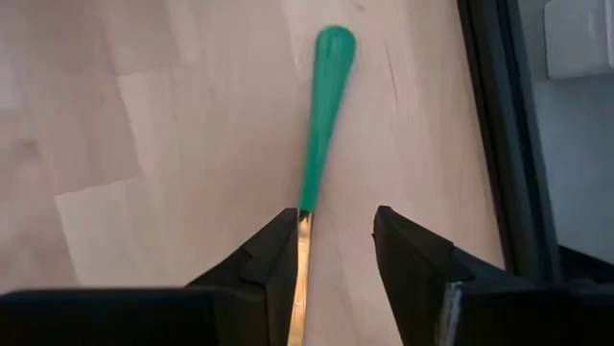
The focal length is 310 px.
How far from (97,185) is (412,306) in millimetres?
168

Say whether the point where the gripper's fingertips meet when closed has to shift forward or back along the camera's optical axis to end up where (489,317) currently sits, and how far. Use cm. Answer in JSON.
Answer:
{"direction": "back", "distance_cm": 6.0}

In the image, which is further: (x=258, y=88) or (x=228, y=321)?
(x=258, y=88)

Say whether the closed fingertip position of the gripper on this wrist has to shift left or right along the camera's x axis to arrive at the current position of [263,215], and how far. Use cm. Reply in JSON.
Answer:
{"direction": "left", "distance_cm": 3.5}

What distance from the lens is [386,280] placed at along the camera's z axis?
3.61 inches

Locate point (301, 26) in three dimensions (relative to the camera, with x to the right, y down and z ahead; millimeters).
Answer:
(-3, -82, 175)

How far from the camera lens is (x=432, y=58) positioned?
18.3 cm

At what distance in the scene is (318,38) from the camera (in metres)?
0.176

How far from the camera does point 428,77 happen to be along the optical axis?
0.602 ft

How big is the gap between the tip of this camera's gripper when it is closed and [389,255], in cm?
2.4

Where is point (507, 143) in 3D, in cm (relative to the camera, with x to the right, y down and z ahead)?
(11.5, -1.6, 17.6)

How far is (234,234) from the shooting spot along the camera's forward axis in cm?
17.5

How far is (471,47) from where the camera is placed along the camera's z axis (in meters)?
0.181

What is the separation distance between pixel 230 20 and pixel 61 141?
0.111 m

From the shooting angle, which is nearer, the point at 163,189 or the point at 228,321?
the point at 228,321

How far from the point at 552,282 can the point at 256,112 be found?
0.195 metres

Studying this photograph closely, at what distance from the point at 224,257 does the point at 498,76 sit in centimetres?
18.5

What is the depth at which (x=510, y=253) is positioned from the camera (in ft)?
0.618

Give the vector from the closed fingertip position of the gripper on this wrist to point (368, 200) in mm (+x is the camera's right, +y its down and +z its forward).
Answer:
(26, -2, 73)

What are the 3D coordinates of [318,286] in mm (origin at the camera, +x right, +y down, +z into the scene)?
(7, 67, 181)

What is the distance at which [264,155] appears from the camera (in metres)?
0.176

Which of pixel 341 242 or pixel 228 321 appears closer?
pixel 228 321

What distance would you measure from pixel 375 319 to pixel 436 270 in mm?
139

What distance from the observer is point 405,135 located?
7.22 inches

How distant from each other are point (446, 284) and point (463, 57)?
0.551 ft
